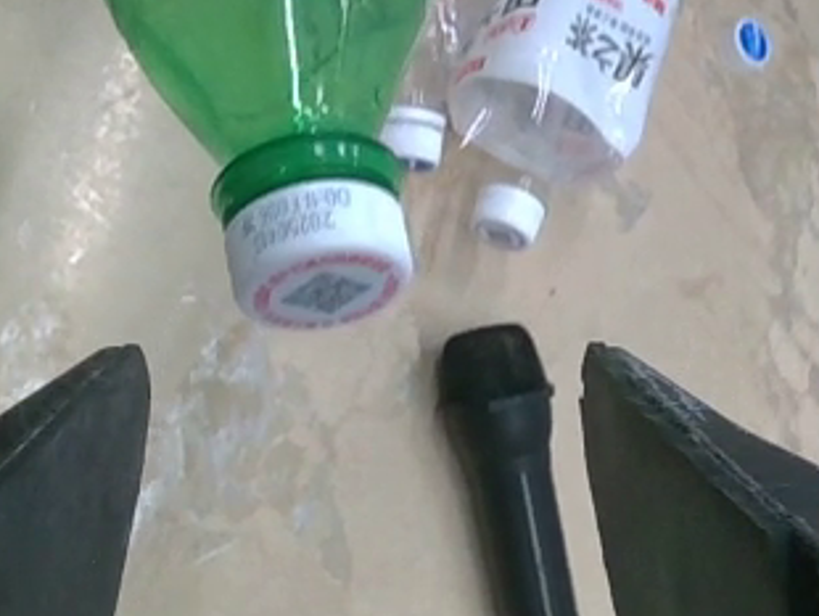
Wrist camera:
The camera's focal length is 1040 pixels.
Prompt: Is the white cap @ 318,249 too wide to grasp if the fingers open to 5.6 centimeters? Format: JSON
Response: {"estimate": false}

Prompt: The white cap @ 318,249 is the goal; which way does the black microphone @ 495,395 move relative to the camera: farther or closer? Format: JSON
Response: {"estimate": "closer"}

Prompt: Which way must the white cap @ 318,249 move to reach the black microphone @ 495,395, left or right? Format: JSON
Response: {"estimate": "right"}

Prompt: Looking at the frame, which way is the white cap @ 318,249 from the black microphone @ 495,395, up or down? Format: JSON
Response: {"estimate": "up"}

